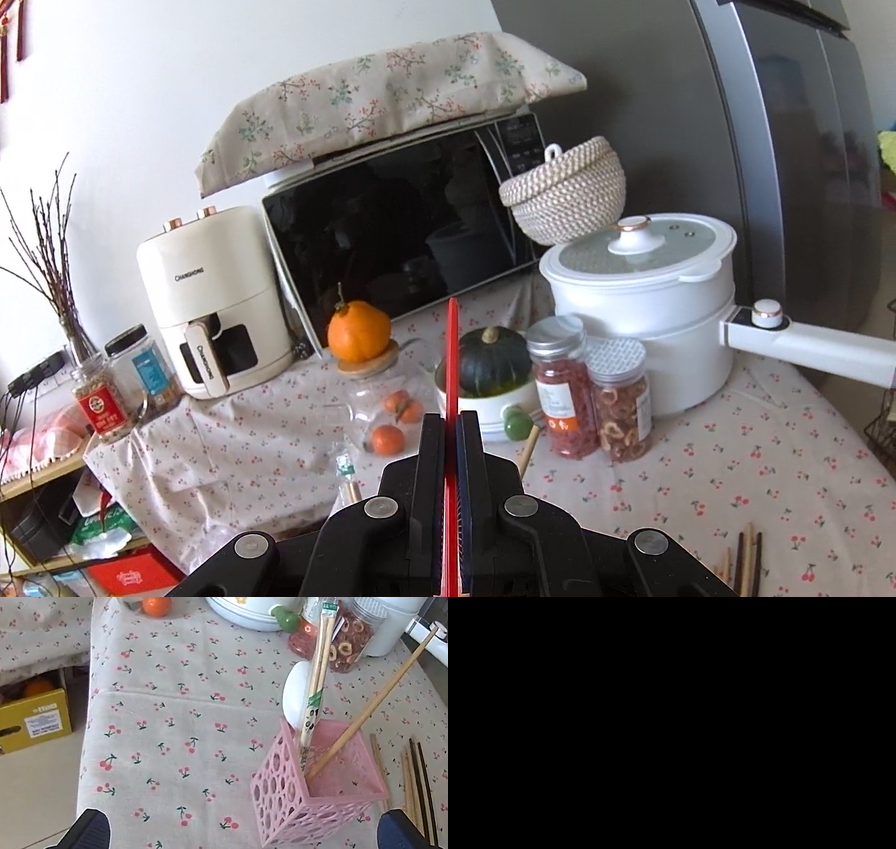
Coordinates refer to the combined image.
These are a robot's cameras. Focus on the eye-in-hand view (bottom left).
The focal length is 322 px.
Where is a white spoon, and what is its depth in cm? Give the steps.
Location: (300, 694)
Edge pixels: (290, 725), (299, 661)
Size in pixels = sqrt((299 - 290)**2 + (725 - 661)**2) = 65 px
Real size ~ 4.9 cm
Distance from the camera = focal length * real size / size in pixels = 322 * 4.9 / 65 = 24.3 cm
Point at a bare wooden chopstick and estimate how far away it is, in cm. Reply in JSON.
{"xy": [376, 702], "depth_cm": 25.3}
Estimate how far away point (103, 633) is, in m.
0.412
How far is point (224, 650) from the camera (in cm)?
43.4
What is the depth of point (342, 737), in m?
0.261
